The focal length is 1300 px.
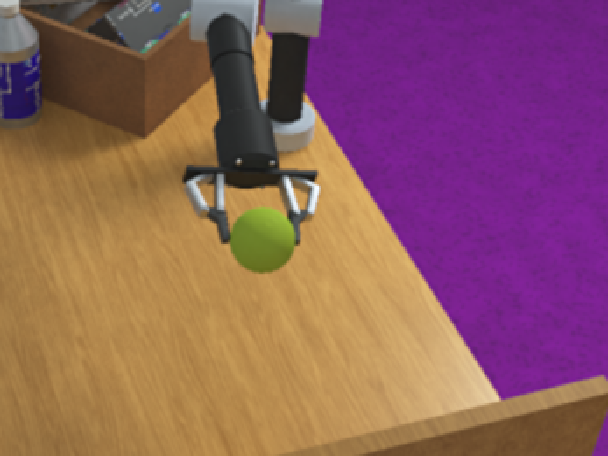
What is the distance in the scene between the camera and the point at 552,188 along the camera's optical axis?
2.706 metres

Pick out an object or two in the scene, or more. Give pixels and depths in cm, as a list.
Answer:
- bottle [11,67]: 158.6 cm

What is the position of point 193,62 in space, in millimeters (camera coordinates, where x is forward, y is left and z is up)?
(1699, 144, 216)

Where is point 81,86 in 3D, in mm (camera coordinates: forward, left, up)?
(1655, 283, 179)

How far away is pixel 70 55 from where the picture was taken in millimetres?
1631

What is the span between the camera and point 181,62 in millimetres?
1666

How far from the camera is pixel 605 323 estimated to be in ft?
7.913

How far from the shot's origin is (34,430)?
1.282 m

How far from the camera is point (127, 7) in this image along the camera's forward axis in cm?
168.4

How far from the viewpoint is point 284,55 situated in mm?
1579

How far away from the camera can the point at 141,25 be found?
169.1 centimetres
